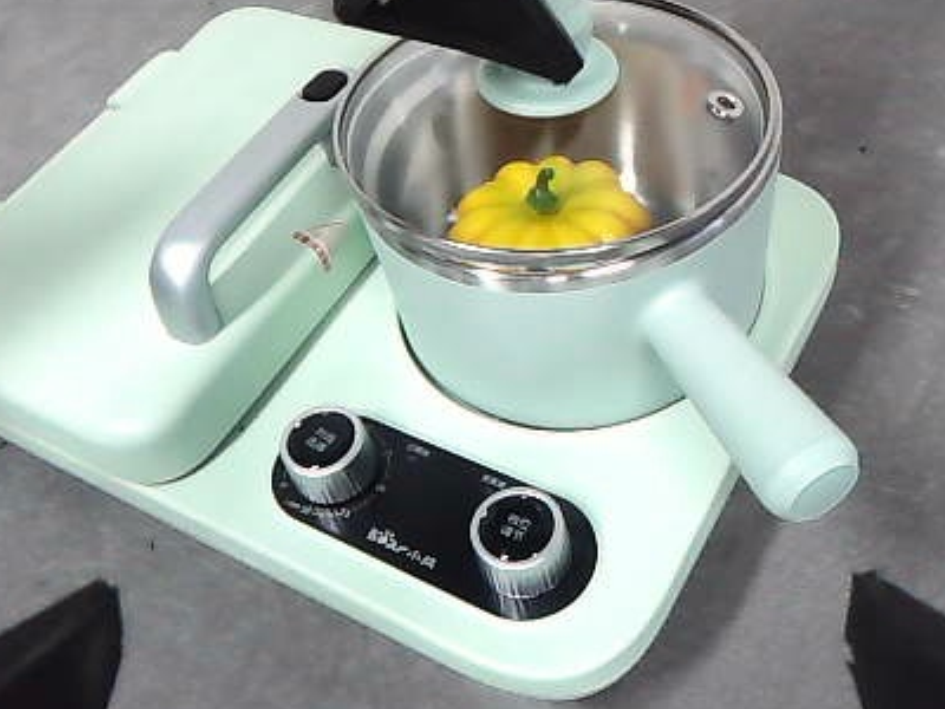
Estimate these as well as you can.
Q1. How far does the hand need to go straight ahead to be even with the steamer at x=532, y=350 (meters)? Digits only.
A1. 0.239

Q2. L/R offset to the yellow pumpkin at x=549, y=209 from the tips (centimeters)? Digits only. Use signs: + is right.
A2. 2.5

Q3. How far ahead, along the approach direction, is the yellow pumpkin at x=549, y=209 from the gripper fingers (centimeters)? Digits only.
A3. 28.4

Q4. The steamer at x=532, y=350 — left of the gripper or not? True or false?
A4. False.

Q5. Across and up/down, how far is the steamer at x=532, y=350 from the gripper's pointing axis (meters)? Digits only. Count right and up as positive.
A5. [0.018, -0.058]

